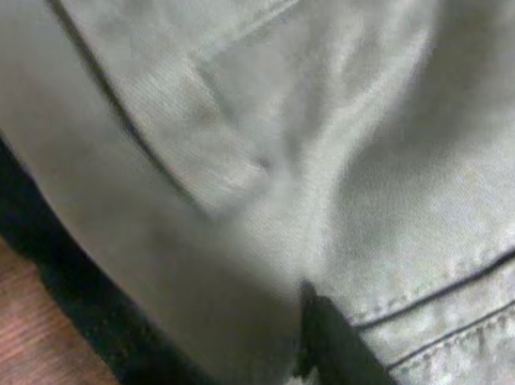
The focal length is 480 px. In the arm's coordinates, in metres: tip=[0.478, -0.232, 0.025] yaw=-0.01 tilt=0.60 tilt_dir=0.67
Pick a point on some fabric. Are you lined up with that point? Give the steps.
Fabric: pixel (362, 89)
Where the gripper would land if lowered vertically: (221, 283)
Error right in the image ≈ 0.040 m
Error up in the image ≈ 0.047 m
Image right, in the arm's axes = (cos(yaw), sin(yaw)) = (cos(-0.01), sin(-0.01)) = (1.000, -0.010)
Image up, in the arm's axes = (-sin(yaw), cos(yaw)) = (0.010, 1.000)
Move = error right · image right + error up · image up = 0.040 · (1.000, -0.010) + 0.047 · (0.010, 1.000) = (0.040, 0.047) m
New position = tip + move = (0.478, -0.232) + (0.040, 0.047) = (0.518, -0.185) m
Length of the move = √(0.040² + 0.047²) = 0.062 m
Lined up (within 0.02 m)? 0.062 ≥ 0.02, so no
